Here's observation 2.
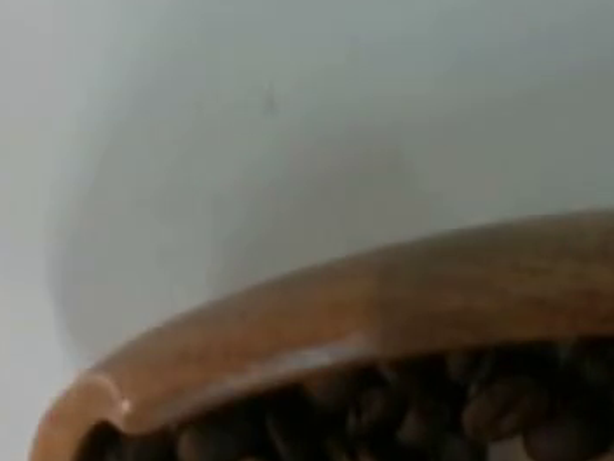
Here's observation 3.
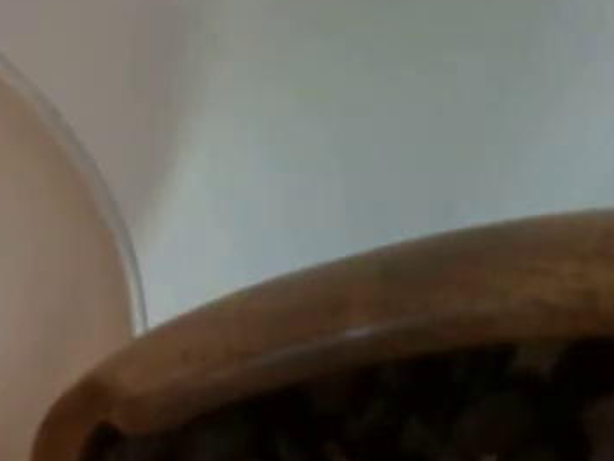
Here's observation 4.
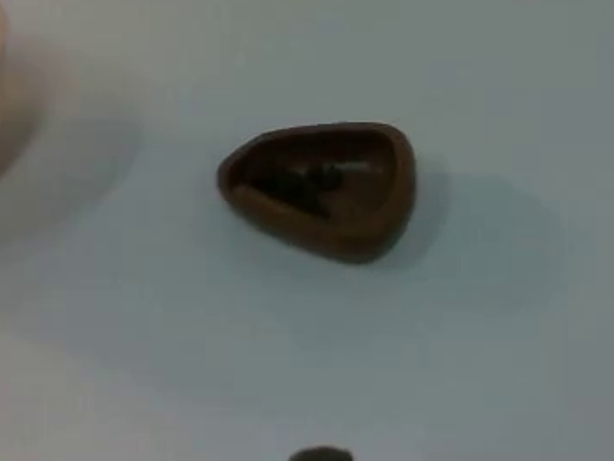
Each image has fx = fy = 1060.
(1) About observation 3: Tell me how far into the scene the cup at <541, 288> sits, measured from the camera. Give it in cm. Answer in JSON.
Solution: {"value_cm": 9.6}
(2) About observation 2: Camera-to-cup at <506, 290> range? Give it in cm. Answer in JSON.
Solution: {"value_cm": 9.8}
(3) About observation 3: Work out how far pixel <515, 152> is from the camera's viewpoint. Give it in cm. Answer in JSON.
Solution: {"value_cm": 31.3}
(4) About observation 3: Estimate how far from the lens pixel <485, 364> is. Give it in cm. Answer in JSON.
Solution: {"value_cm": 11.8}
